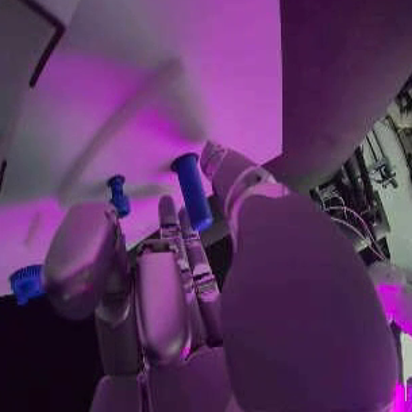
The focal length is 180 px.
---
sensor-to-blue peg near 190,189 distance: 5.0in.
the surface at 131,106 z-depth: 3.4in.
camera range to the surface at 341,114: 6.8in.
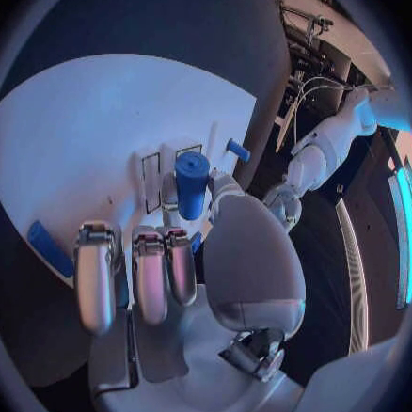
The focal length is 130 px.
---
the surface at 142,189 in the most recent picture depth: 4.7in.
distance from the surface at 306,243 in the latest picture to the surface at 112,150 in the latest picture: 61.2in.
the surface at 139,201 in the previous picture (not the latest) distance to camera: 6.5in.
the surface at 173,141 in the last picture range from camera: 5.2in.
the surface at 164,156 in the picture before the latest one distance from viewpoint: 5.0in.
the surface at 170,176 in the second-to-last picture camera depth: 6.0in.
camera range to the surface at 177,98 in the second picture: 4.3in.
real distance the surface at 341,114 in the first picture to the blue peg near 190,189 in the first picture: 7.6in.
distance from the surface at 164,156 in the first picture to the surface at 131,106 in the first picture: 1.7in.
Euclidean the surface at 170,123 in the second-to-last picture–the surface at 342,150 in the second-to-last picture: 13.7in.
